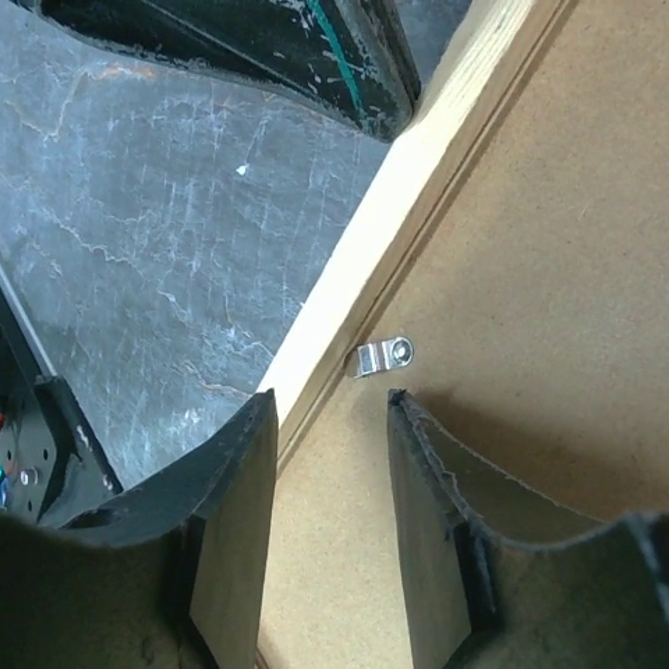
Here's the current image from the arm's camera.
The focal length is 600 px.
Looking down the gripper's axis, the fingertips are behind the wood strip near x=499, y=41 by 43 mm.
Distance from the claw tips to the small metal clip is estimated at 20 mm.
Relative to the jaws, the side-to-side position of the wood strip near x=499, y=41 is 35 mm to the right.
